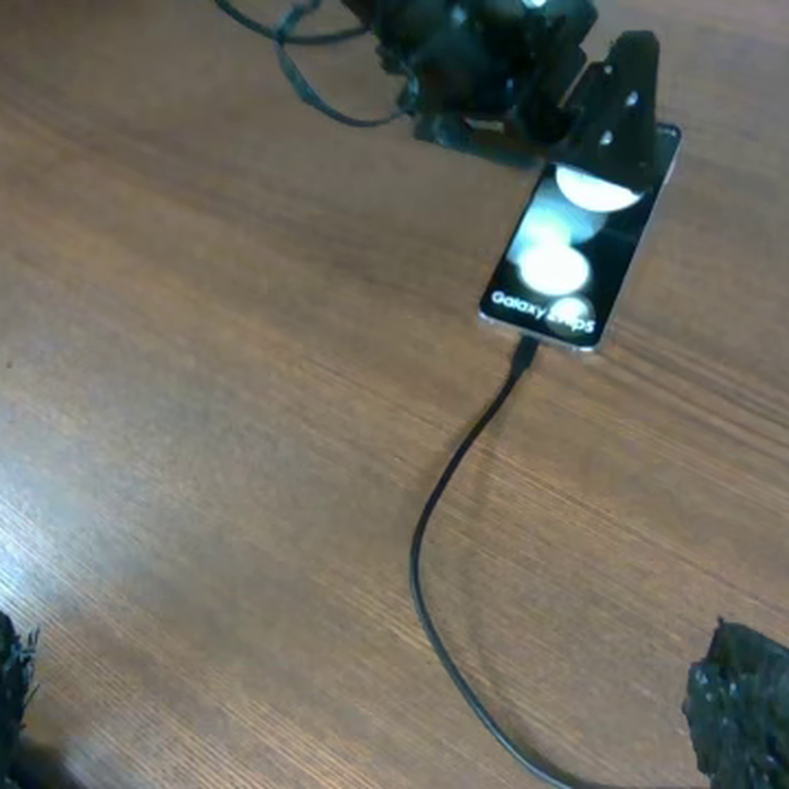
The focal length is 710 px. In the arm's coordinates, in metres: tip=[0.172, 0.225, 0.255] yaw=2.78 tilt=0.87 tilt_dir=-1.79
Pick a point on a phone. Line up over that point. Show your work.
Phone: pixel (555, 288)
Where the gripper would land: (462, 701)
Error right in the image ~ 0.064 m
Error up in the image ~ 0.221 m
Image right, in the arm's axes = (cos(yaw), sin(yaw)) = (cos(2.78), sin(2.78)) = (-0.935, 0.354)
Image up, in the arm's axes = (-sin(yaw), cos(yaw)) = (-0.354, -0.935)
Move = error right * image right + error up * image up = 0.064 * (-0.935, 0.354) + 0.221 * (-0.354, -0.935) = (-0.138, -0.184) m
Goal = tip + move = (0.172, 0.225) + (-0.138, -0.184) = (0.034, 0.041) m
Length of the move = sqrt((-0.138)**2 + (-0.184)**2) = 0.230 m
Lined up before moving (within 0.02 m)? 0.230 >= 0.02, so no
